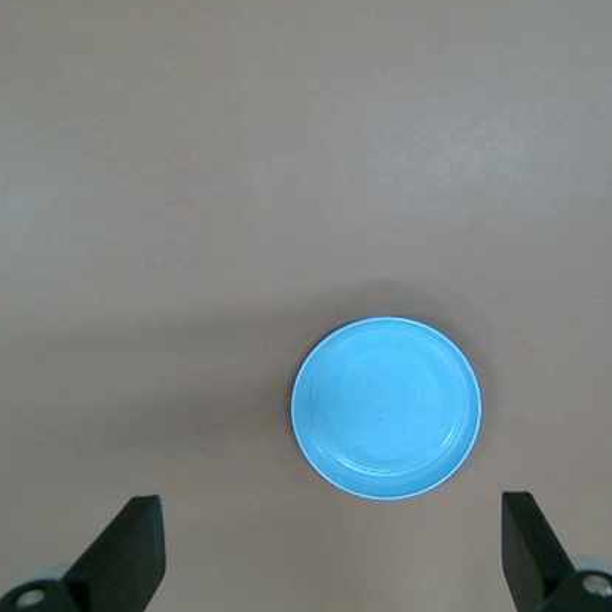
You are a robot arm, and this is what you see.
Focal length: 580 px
At what distance from the camera does the blue plate appear (mm)? Tell me briefly. The distance from the camera to the blue plate is 618 mm.
Can you tell whether the blue plate is broader than 95 mm? yes
